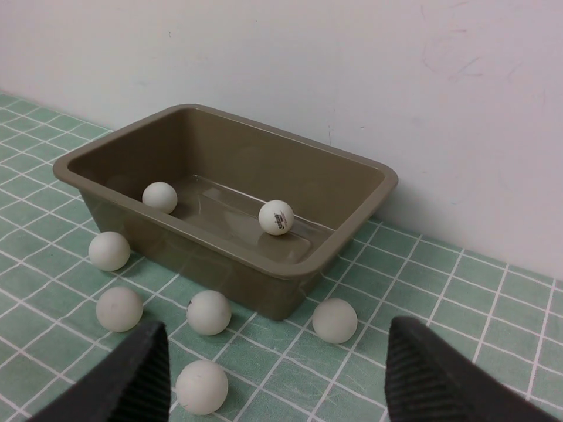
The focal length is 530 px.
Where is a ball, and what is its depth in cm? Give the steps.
Pixel: (119, 308)
Edges: (109, 329), (129, 289)
Span in pixels = sqrt((129 - 109)^2 + (329 - 289)^2) = 45 px
True span ≈ 4.0 cm
Distance = focal length * true span / span in pixels = 530 * 4.0 / 45 = 47.1 cm
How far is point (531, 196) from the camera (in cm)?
57.4
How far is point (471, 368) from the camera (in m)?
0.09
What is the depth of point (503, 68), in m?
0.53
